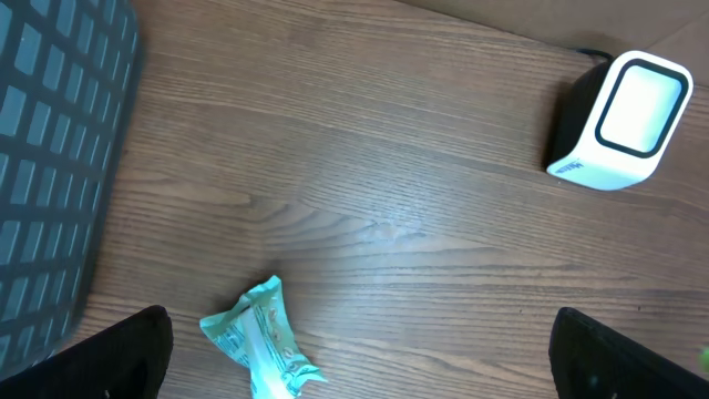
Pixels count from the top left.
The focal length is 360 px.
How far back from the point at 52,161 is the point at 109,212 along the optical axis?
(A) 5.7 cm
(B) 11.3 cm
B

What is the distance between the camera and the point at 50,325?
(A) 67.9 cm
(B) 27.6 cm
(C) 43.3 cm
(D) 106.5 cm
B

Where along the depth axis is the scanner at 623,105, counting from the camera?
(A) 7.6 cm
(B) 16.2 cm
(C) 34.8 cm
C

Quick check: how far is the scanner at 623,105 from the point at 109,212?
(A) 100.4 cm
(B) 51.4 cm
B

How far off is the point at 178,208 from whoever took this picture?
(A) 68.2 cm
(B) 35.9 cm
B

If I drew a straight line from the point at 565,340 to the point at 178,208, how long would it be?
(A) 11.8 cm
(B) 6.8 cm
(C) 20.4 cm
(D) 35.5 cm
D

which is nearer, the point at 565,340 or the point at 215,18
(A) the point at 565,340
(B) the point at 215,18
A

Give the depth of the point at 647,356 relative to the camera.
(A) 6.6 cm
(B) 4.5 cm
A

